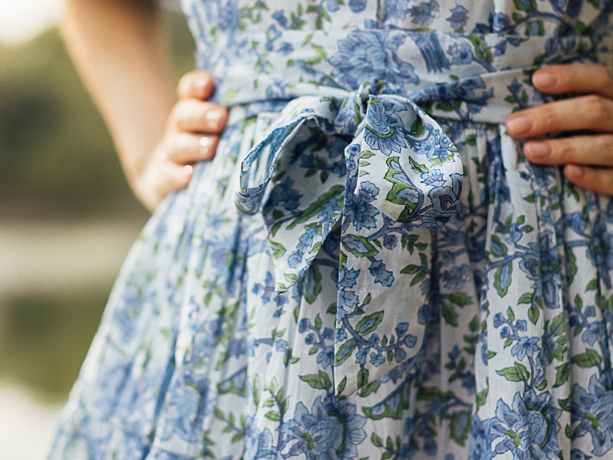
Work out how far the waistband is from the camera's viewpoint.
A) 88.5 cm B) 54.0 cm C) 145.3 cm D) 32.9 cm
A) 88.5 cm
